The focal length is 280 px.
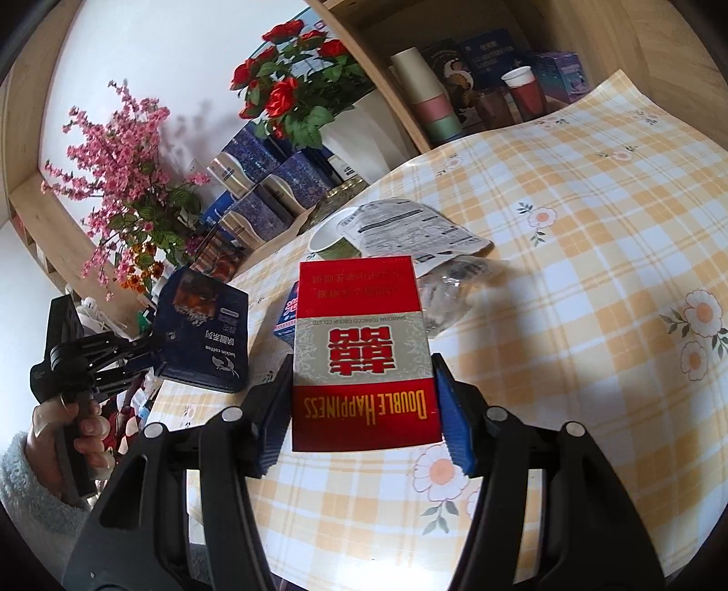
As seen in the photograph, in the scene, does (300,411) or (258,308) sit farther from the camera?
(258,308)

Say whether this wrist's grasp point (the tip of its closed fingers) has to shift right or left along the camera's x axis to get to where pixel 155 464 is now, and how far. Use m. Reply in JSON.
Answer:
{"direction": "left", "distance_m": 0.055}

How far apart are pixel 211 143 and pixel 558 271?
1.119 meters

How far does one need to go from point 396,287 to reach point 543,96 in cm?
53.2

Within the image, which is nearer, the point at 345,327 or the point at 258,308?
the point at 345,327

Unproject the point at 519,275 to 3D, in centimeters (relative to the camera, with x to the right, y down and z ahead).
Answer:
(12.6, -1.3, 20.4)

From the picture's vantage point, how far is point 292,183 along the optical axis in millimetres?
763

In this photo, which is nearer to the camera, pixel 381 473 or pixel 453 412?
pixel 453 412

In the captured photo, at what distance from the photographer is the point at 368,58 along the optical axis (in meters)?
0.334

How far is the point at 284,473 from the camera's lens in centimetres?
20.6

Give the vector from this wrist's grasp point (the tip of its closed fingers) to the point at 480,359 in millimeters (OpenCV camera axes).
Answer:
(80, 11, 52)

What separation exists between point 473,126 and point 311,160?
1.457ft

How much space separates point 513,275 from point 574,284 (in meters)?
0.056

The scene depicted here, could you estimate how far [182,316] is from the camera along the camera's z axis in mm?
285

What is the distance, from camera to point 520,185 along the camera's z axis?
10.72 inches

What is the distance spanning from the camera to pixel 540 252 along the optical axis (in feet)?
0.666

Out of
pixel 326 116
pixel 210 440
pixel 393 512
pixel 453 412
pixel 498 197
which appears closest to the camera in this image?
pixel 210 440

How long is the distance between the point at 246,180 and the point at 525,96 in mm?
767

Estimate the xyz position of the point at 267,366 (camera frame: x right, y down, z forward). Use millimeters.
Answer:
(-124, 96, 335)

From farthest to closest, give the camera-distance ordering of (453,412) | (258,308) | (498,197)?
(258,308) > (498,197) > (453,412)

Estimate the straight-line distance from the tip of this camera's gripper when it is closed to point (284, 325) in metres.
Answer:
0.183

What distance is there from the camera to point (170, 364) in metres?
0.251

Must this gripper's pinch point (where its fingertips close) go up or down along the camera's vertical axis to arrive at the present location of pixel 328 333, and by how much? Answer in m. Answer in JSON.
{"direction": "up", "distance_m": 0.019}

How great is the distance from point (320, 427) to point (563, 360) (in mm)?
150

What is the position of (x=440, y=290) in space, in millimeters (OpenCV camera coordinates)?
(63, -1, 227)

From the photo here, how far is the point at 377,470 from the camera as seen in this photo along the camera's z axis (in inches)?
6.56

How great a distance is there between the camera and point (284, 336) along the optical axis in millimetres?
292
